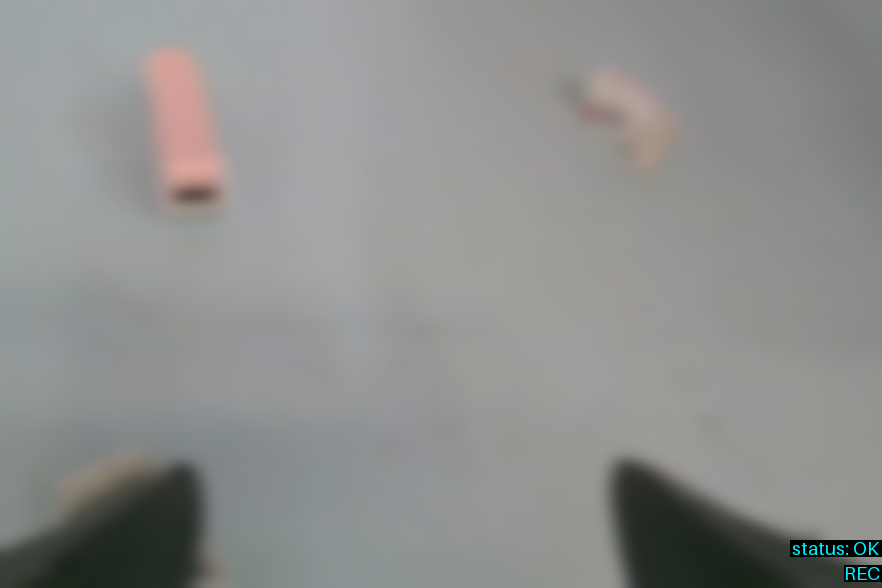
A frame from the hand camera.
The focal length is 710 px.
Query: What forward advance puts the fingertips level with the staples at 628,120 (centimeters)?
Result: roughly 29 cm
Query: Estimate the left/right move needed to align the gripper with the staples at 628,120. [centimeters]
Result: 12 cm to the right
